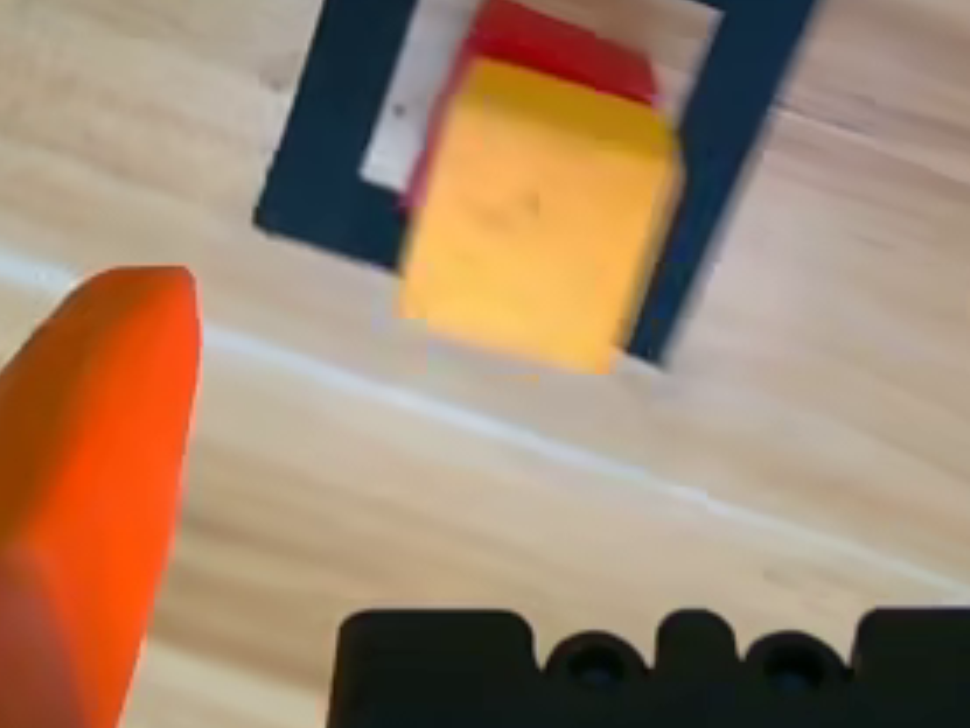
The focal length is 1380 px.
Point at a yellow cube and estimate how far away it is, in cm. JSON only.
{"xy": [534, 232], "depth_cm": 23.2}
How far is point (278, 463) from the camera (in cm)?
33.8
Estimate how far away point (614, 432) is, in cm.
33.0
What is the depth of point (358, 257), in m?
0.320
